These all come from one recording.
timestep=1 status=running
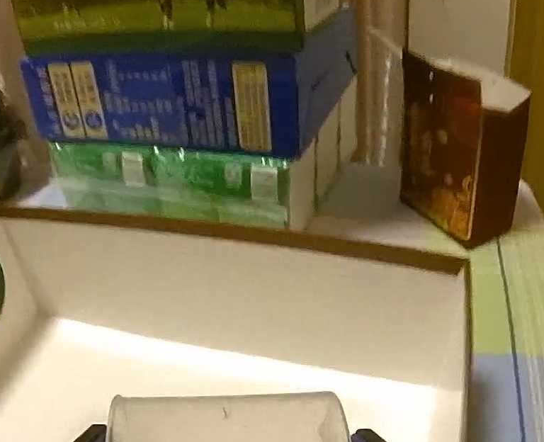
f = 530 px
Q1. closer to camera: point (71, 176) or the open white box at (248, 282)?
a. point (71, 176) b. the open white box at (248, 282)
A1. b

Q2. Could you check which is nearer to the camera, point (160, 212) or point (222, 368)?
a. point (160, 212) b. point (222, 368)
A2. b

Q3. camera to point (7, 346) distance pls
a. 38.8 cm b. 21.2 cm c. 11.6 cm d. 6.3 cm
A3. a

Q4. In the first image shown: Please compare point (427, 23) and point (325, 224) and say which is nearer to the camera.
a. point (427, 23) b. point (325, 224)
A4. b

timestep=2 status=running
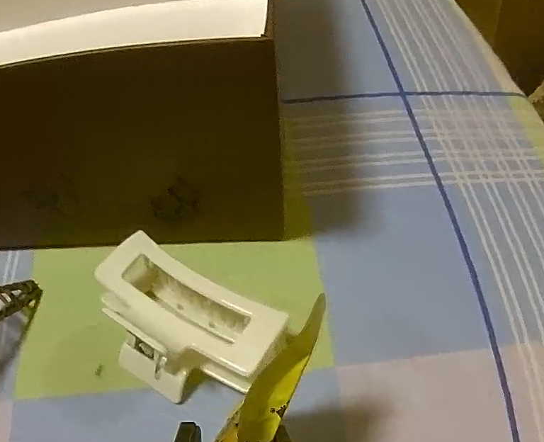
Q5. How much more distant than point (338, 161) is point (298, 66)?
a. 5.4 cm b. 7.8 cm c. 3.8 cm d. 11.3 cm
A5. a

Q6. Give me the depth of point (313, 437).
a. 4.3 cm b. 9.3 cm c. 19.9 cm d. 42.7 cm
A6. c

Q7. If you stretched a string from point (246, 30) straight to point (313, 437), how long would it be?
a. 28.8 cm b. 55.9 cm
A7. a

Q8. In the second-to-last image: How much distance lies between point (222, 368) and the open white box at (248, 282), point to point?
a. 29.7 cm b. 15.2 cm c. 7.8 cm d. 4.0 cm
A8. c

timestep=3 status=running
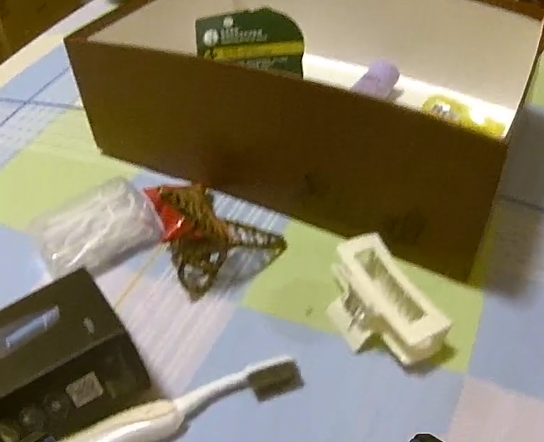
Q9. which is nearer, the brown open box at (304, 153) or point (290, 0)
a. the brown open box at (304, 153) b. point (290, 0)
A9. a

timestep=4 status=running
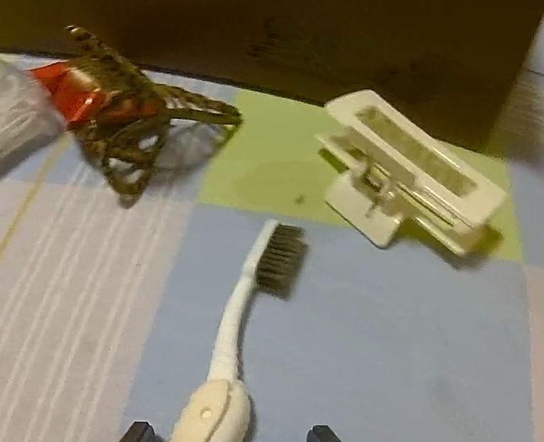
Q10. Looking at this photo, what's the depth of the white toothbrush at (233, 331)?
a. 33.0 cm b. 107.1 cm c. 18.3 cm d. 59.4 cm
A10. c

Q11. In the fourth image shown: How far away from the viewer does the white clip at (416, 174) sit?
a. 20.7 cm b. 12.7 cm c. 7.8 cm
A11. a

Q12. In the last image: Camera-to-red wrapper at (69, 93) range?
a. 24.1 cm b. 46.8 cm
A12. a

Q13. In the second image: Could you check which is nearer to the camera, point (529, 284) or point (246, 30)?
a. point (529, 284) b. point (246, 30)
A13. a

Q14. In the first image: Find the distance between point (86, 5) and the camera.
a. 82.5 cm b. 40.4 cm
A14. b

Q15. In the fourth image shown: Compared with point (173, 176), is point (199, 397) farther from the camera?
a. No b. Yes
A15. a

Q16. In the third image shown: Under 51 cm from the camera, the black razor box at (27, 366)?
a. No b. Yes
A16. b

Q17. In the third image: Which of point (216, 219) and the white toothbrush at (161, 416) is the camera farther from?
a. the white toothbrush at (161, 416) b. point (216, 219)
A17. b

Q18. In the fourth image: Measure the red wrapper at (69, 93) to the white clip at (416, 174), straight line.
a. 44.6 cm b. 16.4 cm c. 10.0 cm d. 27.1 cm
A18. b

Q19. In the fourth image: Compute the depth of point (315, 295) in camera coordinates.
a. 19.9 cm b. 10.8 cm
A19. a

